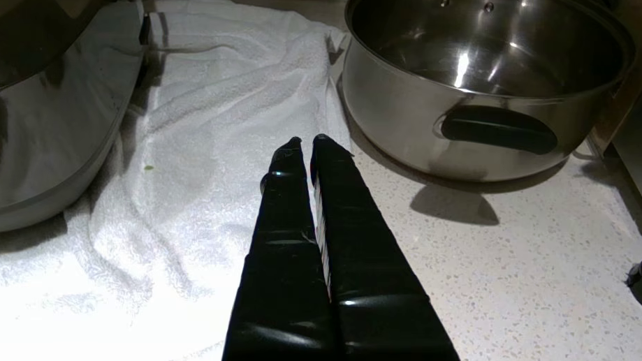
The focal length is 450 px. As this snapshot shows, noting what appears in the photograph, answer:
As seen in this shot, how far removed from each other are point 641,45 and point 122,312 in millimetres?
421

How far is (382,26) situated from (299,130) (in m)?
0.133

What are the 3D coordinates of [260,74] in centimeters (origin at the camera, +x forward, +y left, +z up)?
(45.7, 6.3, 10.9)

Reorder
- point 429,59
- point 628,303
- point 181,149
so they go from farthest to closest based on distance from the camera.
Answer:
point 429,59, point 181,149, point 628,303

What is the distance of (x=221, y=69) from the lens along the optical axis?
464mm

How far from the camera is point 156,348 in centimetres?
26.1

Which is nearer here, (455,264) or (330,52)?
(455,264)

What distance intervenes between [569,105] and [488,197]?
0.305ft

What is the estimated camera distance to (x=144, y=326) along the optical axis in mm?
269

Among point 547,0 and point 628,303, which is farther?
point 547,0

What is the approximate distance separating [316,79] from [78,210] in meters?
0.253

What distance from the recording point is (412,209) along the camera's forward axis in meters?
0.354

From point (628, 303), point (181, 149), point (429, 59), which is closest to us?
point (628, 303)

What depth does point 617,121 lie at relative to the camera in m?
0.387

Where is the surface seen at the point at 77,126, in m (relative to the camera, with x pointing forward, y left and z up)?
(0.272, 0.155, 0.034)

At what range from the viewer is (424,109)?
1.070ft

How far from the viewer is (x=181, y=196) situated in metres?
0.350

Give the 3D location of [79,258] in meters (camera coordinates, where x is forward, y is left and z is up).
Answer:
(0.302, 0.169, -0.054)

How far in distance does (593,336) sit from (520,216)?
0.309 ft

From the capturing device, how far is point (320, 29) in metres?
0.505

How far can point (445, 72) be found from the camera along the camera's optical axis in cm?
46.0

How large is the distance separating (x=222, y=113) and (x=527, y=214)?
270mm

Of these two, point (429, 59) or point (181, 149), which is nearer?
point (181, 149)
